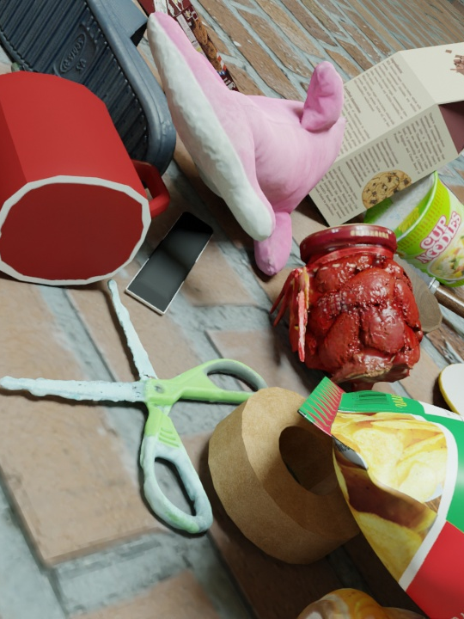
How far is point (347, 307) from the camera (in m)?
0.498
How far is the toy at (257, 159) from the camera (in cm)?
58.6
